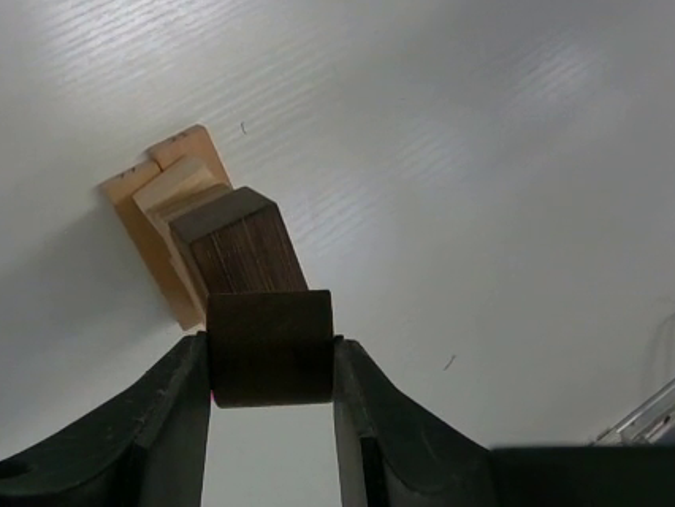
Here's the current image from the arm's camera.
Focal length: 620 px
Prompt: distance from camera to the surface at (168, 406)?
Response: Approximately 9.6 centimetres.

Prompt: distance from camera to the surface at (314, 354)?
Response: Approximately 14.7 centimetres.

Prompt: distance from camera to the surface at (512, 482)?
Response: Approximately 3.6 centimetres.

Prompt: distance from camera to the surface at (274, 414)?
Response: Approximately 33.0 centimetres.

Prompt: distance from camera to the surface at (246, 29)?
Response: Approximately 26.7 centimetres.

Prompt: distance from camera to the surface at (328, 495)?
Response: Approximately 36.3 centimetres.

